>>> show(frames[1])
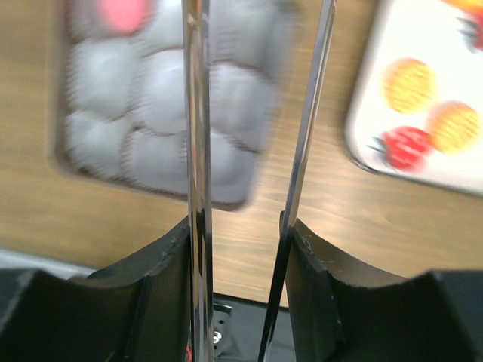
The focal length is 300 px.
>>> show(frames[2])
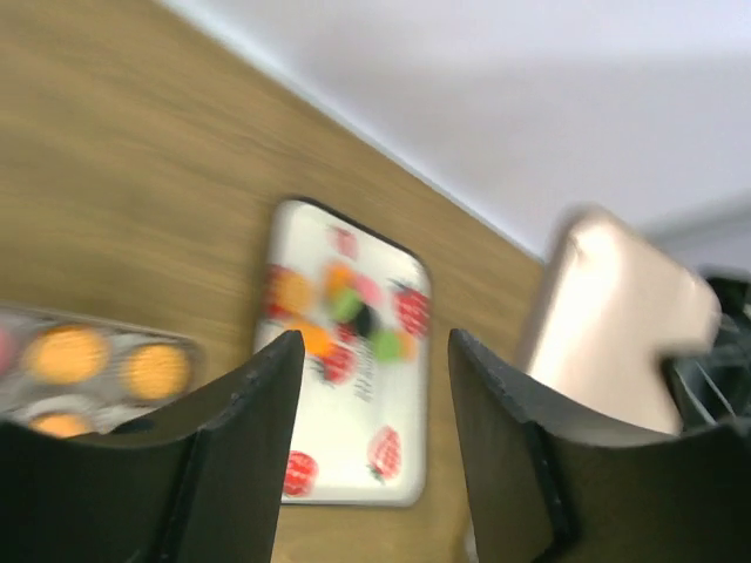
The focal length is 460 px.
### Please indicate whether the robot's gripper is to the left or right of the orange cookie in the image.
Right.

